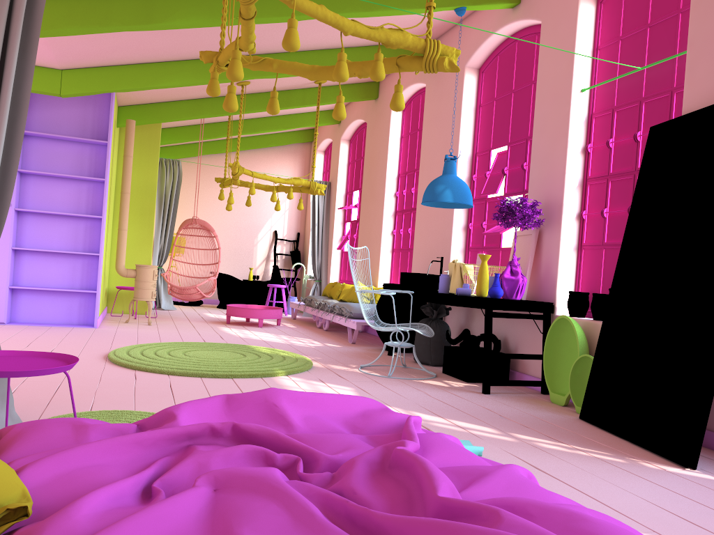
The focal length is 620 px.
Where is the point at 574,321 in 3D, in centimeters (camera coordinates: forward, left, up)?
(496, -175, -38)

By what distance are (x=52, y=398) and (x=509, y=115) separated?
530cm

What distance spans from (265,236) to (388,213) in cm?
495

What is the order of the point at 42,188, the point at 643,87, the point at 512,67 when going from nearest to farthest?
the point at 643,87 → the point at 512,67 → the point at 42,188

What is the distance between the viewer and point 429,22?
3.99 m

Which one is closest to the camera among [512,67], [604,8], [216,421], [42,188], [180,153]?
[216,421]

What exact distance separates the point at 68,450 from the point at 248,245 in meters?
12.3

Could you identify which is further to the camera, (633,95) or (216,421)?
(633,95)

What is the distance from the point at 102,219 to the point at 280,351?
10.0 ft

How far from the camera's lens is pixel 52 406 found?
375 cm

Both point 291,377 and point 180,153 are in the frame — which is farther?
point 180,153

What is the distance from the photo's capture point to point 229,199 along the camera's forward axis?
897 centimetres

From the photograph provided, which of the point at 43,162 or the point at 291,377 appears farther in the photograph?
the point at 43,162

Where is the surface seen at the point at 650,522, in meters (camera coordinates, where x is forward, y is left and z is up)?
(2.59, -1.23, -1.04)

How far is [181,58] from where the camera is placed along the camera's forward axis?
715cm

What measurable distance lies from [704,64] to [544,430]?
8.87 feet

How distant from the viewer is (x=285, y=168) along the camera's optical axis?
46.0 feet

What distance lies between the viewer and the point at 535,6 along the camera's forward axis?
20.1ft

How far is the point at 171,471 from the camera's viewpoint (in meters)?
1.62

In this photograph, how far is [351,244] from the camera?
460 inches

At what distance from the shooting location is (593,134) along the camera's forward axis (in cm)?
551

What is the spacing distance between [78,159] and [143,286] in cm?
187

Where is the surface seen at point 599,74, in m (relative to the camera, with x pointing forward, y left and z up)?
(5.49, -2.16, 1.78)
